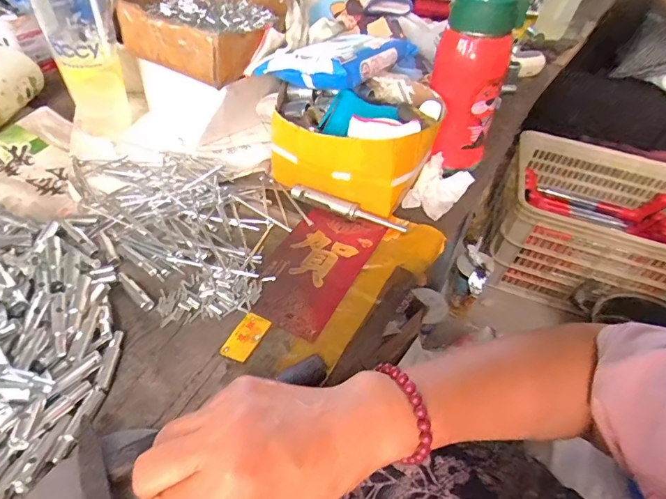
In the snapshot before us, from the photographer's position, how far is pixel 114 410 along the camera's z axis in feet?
1.03

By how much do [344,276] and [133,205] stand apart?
0.801ft

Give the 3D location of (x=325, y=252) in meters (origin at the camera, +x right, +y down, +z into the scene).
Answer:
(-0.008, 0.003, 0.429)

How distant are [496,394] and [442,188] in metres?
0.25

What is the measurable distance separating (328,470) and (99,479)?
0.14 m

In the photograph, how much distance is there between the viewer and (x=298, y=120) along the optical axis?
1.552 feet

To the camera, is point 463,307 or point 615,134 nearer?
point 463,307

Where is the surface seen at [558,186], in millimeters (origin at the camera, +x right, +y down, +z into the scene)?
(656, -184, 1270)

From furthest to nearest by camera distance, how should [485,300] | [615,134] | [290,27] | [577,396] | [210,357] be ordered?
1. [615,134]
2. [485,300]
3. [290,27]
4. [210,357]
5. [577,396]

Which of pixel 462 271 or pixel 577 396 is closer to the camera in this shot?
pixel 577 396

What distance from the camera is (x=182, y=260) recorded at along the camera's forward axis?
41.3cm

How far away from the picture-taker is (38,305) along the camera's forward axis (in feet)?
1.09

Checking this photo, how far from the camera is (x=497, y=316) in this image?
3.658 feet

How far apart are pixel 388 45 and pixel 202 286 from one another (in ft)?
1.15

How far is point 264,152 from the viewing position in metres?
0.53

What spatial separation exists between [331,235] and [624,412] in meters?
0.28

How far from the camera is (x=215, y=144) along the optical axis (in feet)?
1.87

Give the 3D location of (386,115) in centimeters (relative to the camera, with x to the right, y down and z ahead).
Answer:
(5.6, -14.1, 45.4)

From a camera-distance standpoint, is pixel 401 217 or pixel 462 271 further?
pixel 462 271

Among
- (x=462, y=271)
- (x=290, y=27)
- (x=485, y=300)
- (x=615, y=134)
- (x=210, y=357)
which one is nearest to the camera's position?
(x=210, y=357)

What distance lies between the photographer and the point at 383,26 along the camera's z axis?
24.71 inches

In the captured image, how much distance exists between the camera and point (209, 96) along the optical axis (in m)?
0.54

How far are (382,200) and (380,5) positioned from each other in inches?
13.65
